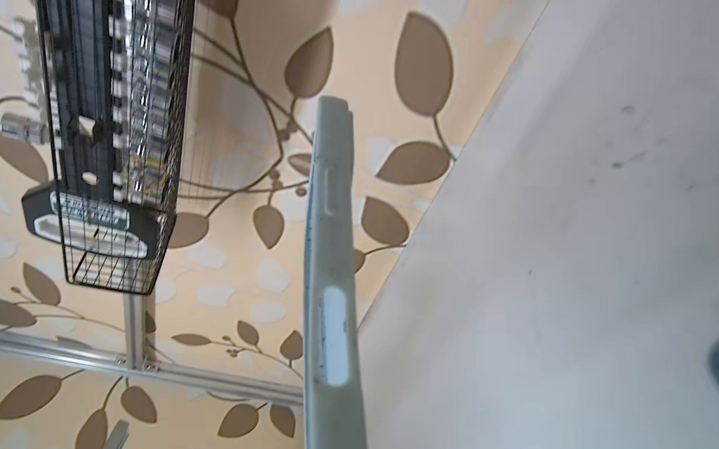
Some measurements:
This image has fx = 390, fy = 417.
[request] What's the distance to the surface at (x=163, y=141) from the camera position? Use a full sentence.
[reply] From where the picture was taken, the surface at (x=163, y=141) is about 14.3 inches away.
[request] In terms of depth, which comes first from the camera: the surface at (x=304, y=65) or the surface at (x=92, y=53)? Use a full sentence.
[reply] Looking at the surface at (x=304, y=65) and the surface at (x=92, y=53), the camera sits closer to the surface at (x=92, y=53).
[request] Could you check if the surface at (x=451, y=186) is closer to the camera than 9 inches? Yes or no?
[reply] no
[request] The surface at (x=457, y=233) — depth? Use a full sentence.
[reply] The surface at (x=457, y=233) has a depth from the camera of 18.3 inches.
